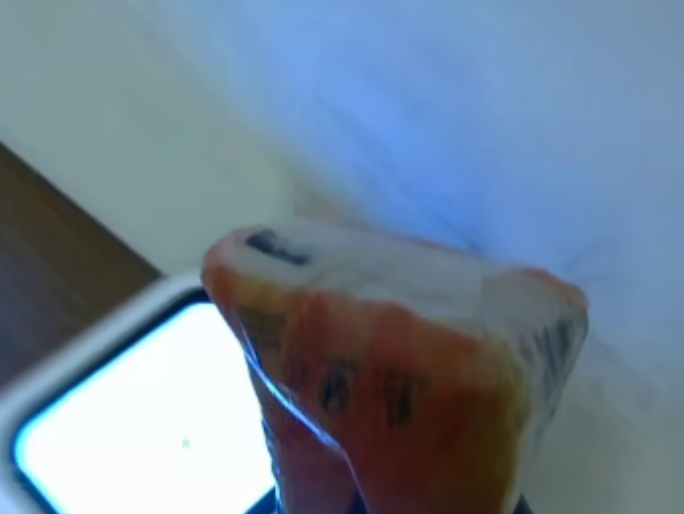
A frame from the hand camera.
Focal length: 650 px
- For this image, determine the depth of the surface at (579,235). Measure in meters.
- roughly 0.18 m
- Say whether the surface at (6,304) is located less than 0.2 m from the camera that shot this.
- nope
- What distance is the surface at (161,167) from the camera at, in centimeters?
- roughly 25 cm
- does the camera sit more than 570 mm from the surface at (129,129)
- nope
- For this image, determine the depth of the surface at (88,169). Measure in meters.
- roughly 0.28 m
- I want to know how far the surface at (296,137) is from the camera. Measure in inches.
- roughly 8 in
